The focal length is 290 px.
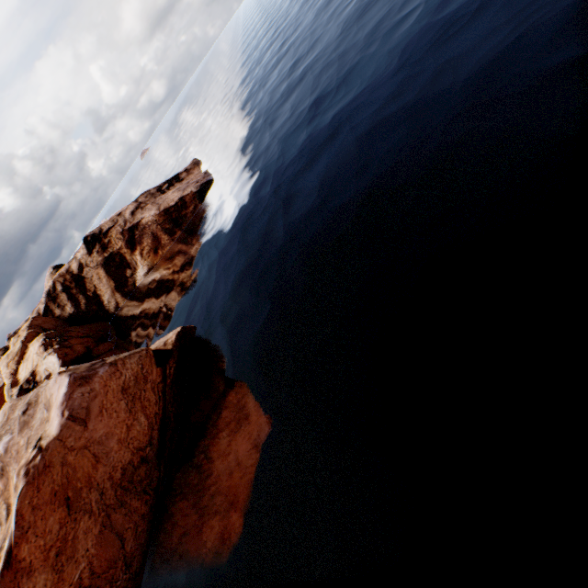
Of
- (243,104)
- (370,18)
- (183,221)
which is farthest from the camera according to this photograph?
(243,104)

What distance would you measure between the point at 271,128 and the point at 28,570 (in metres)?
42.6

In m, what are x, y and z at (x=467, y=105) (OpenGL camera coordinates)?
(9.22, 10.05, -15.66)

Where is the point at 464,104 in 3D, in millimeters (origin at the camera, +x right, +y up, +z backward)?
(9175, 10214, -15828)

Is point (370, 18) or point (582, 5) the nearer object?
point (582, 5)

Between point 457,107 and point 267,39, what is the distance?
266 feet

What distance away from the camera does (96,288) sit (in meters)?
49.0

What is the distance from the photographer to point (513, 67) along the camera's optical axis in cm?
1466

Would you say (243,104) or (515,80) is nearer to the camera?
(515,80)

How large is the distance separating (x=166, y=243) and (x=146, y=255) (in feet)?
13.3

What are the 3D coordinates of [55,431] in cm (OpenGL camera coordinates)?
(-1223, -705, -1509)

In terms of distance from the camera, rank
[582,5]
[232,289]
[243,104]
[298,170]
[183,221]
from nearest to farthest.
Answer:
[582,5], [232,289], [298,170], [183,221], [243,104]

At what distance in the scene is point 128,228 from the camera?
45.6 m

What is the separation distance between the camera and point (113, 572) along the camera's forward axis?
595 inches

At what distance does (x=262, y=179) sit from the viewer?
3145cm

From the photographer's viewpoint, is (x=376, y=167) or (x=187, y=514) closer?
(x=187, y=514)

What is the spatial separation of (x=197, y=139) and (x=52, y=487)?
8257 centimetres

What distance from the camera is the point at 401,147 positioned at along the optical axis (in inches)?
701

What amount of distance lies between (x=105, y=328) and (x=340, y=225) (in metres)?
46.1

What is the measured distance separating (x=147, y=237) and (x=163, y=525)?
39.3 metres

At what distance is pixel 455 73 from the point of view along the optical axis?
17547 millimetres

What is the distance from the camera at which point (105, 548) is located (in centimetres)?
1513

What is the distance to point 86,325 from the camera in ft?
159
